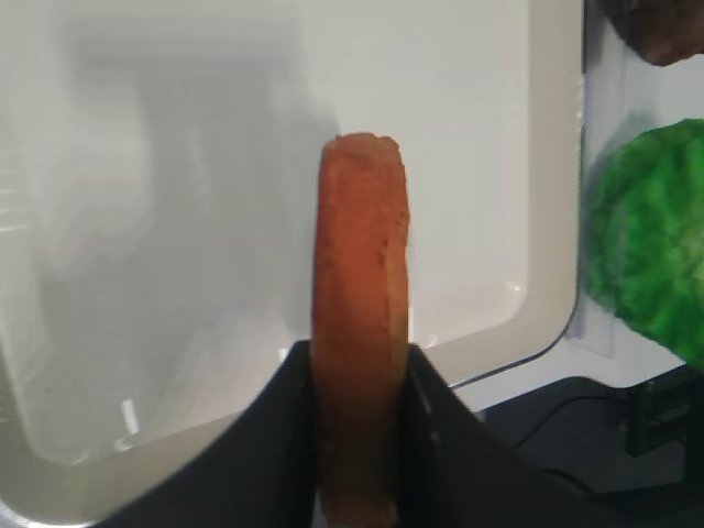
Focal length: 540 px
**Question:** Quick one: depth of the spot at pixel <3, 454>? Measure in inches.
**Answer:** Approximately 7.5 inches.

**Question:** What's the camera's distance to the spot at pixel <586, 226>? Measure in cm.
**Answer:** Approximately 27.8 centimetres.

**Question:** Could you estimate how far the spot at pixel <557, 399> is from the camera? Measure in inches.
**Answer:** Approximately 13.2 inches.

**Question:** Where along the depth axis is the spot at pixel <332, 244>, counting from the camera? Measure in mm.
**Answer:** Approximately 90 millimetres.

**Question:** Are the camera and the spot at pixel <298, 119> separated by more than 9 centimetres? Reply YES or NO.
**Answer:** YES.

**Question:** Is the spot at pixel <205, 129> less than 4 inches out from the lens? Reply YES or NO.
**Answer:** NO.

